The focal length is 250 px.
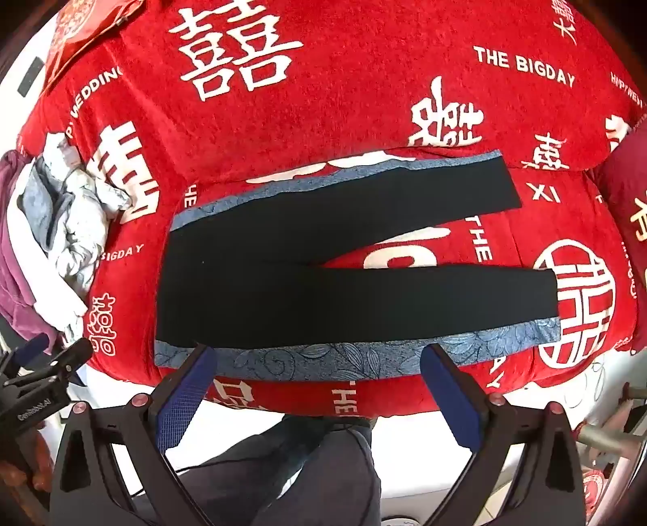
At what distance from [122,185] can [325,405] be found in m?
0.772

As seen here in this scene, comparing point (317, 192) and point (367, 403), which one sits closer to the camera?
point (367, 403)

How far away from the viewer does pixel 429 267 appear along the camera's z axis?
381mm

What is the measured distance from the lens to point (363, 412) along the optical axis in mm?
363

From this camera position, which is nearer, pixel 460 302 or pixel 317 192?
pixel 460 302

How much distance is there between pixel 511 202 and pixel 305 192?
0.445 m

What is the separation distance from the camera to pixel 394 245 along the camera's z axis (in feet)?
1.334

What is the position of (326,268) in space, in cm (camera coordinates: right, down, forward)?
(0.6, 0.8, 40.5)

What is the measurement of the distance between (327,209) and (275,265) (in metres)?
0.139

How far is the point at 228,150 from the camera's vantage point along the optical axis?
48.2cm

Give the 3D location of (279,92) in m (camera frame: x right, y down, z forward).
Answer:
(-0.080, -0.322, 0.385)

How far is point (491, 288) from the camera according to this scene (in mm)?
351

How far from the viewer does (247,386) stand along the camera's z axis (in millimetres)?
384

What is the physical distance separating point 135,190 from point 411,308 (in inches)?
30.29

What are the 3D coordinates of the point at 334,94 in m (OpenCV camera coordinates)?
(0.022, -0.311, 0.385)

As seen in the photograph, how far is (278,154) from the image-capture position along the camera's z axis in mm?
485

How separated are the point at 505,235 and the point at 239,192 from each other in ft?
1.885

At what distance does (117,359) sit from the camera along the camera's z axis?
17.59 inches

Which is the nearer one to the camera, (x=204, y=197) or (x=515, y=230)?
(x=515, y=230)

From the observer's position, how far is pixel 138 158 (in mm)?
491

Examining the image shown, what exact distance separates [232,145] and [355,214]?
0.303 m
